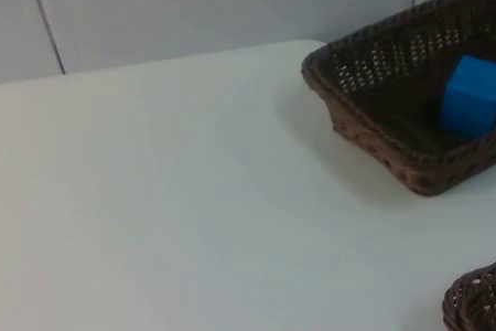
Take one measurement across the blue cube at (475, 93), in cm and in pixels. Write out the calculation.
True size ≈ 7.2 cm
Edge pixels: (460, 136), (487, 61)
Size in the image = √((487 − 460)² + (136 − 61)²) = 80 px
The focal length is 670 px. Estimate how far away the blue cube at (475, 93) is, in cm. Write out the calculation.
Distance from the camera = focal length × true size ÷ size in the image = 670 × 7.2 ÷ 80 = 60.3 cm
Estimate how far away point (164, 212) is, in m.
0.60
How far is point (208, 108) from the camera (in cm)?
69.5
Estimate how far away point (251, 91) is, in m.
0.71
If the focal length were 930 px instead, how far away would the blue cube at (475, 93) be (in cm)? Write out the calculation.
Distance from the camera = focal length × true size ÷ size in the image = 930 × 7.2 ÷ 80 = 83.7 cm
